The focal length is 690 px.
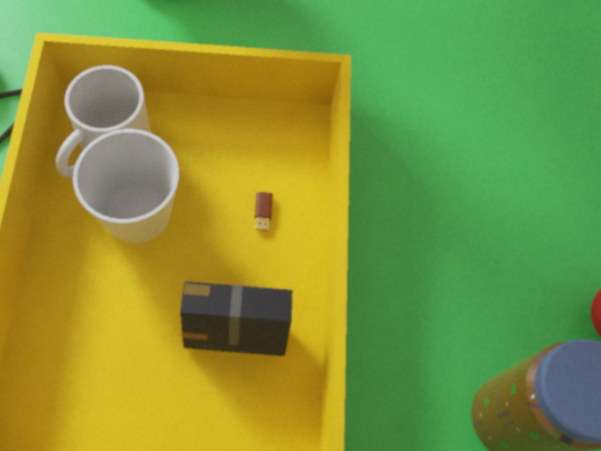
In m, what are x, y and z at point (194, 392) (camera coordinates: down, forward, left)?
(0.144, 0.591, 0.092)

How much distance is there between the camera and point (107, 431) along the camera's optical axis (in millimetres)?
571

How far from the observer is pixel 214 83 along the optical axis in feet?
2.273

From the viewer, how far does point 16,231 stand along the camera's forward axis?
23.60 inches

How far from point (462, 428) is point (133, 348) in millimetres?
293

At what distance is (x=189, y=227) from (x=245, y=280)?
0.075 m

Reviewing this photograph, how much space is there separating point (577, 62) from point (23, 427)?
668 mm

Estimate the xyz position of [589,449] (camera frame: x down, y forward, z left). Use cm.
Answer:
(15.1, 48.3, -19.3)

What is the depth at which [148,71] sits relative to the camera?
2.218 feet

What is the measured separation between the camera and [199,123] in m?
0.698

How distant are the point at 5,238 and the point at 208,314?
19.1 cm

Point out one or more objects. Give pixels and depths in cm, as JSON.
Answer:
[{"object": "cup", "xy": [128, 183], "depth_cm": 65.5}, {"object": "mug", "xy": [102, 109], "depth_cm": 67.8}, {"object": "plug", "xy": [264, 210], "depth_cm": 65.5}]

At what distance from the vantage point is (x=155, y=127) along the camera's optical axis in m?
0.692

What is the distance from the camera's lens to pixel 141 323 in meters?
0.610

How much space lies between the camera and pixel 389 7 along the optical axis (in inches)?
30.81
